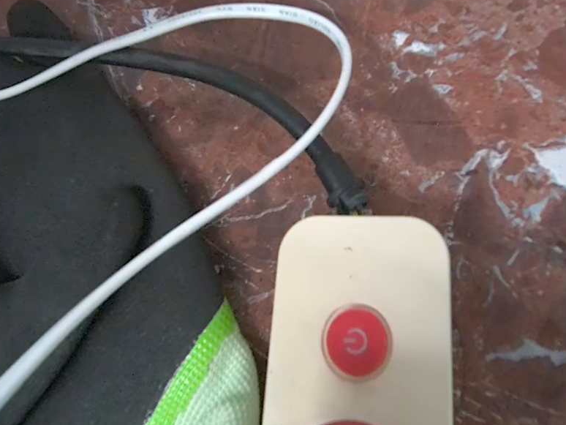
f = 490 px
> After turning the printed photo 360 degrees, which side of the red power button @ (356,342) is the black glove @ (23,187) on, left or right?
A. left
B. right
A.
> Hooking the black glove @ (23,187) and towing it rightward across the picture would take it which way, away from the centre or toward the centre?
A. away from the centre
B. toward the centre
B.
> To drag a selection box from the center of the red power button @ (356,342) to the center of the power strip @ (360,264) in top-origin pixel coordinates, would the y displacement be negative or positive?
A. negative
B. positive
A.
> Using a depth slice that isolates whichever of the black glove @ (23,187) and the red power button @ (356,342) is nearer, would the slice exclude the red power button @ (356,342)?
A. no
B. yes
A.
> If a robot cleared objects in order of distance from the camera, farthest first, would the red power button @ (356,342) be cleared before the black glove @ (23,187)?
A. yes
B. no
B.
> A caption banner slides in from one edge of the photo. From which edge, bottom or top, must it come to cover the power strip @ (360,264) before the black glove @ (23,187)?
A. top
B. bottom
B.
